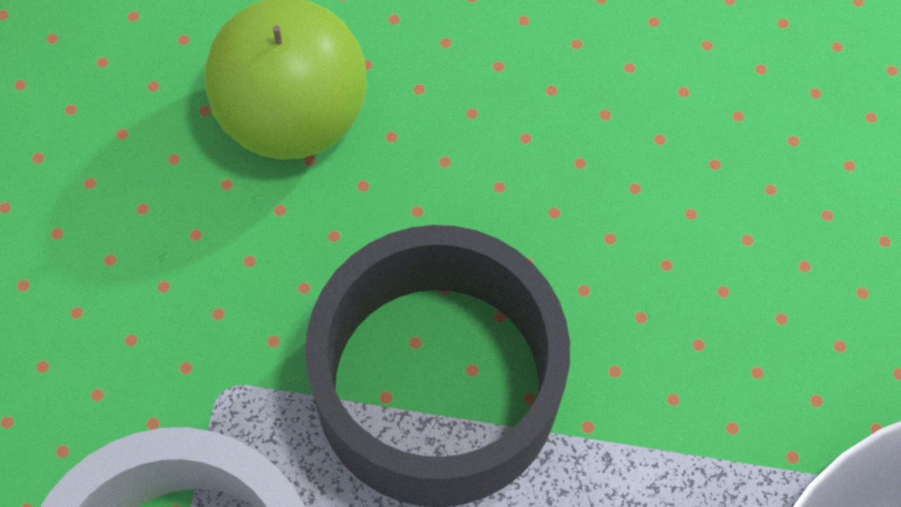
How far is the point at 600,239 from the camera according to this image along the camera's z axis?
1.854 feet

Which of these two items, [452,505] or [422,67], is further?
[422,67]

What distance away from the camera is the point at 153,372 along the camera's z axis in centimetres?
54.3

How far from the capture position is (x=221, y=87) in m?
0.54

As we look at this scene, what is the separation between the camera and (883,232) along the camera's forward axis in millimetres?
568

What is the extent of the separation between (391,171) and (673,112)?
11.7 centimetres

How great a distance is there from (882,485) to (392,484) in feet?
0.57

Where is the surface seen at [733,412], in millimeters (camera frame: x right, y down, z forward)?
(106, 59, 541)

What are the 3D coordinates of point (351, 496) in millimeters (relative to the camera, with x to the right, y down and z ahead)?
(-36, 88, 527)

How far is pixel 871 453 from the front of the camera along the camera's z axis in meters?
0.52

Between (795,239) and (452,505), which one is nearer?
(452,505)

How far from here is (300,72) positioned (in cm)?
52.8

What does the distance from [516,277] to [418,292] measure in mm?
59

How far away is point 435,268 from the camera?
534 millimetres

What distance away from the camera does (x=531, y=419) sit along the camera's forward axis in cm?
48.9

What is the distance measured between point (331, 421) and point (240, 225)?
0.363ft

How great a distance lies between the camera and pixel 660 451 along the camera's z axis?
53.5 cm

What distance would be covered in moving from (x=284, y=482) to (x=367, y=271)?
8.0cm

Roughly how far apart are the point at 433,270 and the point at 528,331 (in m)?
0.04

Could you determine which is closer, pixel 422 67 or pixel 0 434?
pixel 0 434

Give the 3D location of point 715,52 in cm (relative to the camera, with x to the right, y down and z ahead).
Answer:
(10.9, -8.2, 59.5)
